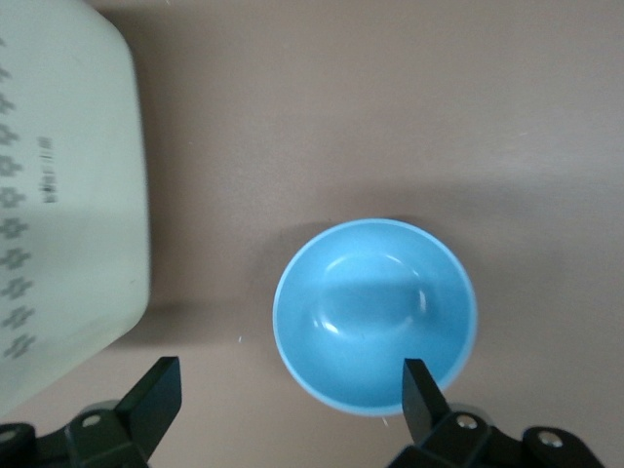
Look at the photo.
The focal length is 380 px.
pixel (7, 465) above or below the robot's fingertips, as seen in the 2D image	Below.
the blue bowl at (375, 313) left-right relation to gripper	Right.
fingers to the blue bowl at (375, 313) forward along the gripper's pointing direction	129 mm.
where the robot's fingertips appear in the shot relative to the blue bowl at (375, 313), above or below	Below.
